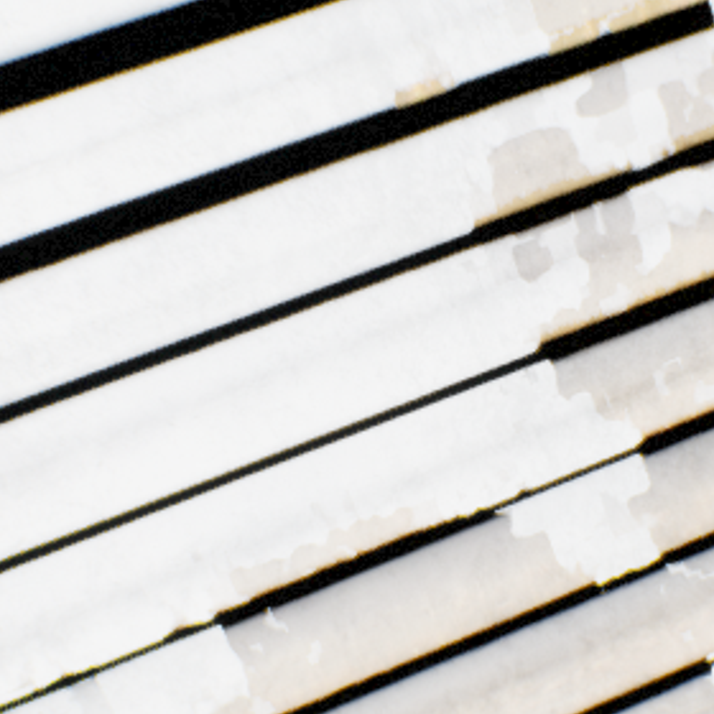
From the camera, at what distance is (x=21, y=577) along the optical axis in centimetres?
144

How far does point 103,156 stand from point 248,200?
23cm

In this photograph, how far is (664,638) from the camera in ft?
4.94

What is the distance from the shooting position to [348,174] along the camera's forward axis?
1343mm

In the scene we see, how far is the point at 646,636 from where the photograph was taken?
4.94ft

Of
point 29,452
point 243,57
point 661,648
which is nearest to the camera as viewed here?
point 243,57

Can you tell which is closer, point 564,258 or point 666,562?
point 564,258

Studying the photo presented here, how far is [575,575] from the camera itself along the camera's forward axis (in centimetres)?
148

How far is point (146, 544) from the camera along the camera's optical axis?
4.71 feet

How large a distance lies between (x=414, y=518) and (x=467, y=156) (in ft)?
2.08

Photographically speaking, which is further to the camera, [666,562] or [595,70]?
[666,562]

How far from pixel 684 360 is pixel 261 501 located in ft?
2.59

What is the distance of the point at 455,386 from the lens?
4.62 ft

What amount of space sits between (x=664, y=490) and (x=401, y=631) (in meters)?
0.55

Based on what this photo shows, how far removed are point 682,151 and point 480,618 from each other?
0.91 meters

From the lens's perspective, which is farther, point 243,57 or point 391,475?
point 391,475

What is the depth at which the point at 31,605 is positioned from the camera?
1.45 metres

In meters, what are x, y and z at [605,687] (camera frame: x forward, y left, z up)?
(1.52, -0.48, -0.64)

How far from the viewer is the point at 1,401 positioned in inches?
54.6

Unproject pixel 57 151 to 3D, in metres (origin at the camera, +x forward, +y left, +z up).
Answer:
(1.32, 0.45, 0.31)

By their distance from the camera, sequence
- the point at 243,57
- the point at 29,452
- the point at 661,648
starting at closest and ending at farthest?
the point at 243,57, the point at 29,452, the point at 661,648

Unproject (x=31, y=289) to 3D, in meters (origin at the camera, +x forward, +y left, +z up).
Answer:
(1.36, 0.50, 0.11)

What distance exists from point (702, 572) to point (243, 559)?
855 mm
